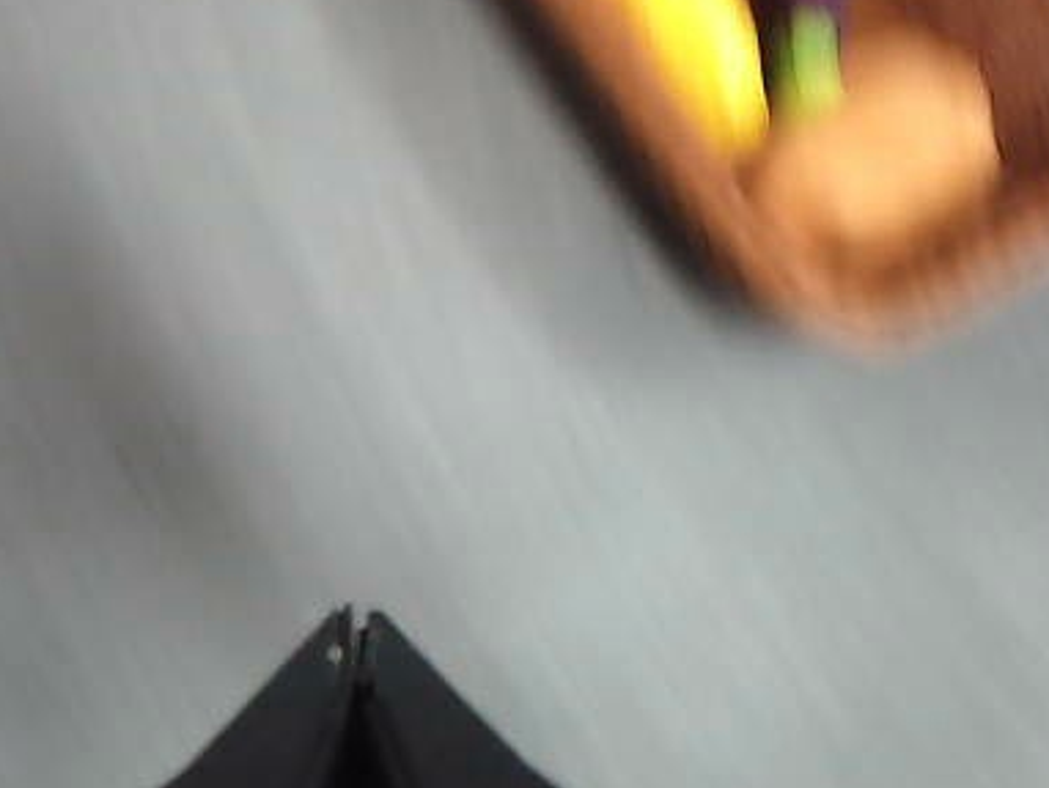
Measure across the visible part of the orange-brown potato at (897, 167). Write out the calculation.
True size ≈ 5.9 cm
Edges: (831, 107), (959, 223)
Apparent size = √((959 - 831)² + (223 - 107)²) = 173 px
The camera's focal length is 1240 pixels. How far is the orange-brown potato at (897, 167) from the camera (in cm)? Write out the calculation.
Depth = focal length × true size / apparent size = 1240 × 5.9 / 173 = 42.3 cm
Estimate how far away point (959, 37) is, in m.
0.462
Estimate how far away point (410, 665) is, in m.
0.114
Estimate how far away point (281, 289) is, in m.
0.424
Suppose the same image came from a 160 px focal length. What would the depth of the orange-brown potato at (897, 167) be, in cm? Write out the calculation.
Depth = focal length × true size / apparent size = 160 × 5.9 / 173 = 5.5 cm
